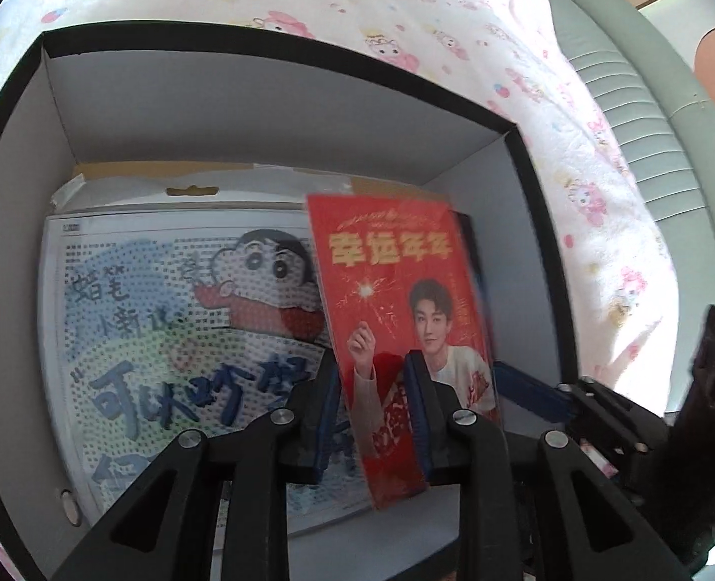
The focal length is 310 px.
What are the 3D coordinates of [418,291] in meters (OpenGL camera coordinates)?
(0.026, 0.000, -0.129)

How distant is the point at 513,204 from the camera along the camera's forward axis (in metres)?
0.186

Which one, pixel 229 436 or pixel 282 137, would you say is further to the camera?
pixel 282 137

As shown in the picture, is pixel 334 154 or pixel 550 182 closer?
pixel 334 154

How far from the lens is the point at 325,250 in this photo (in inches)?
4.45

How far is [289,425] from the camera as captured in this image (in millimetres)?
75

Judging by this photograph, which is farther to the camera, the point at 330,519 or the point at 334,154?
the point at 334,154

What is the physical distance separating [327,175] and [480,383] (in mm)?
144

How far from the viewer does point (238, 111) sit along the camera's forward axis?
4.75 inches

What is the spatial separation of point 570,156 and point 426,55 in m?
0.266

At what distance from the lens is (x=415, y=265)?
5.13 inches

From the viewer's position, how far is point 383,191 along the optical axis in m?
0.197

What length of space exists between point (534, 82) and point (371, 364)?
60.8 centimetres

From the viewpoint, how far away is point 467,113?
152 millimetres

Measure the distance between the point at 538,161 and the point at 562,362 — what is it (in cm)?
31.2

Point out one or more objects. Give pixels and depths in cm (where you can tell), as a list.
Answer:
- cartoon bead-art pack (171, 324): 11.1 cm
- grey padded headboard (648, 103)

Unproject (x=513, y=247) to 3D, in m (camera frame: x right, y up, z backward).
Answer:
(0.107, 0.030, -0.191)

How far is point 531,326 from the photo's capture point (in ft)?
0.600
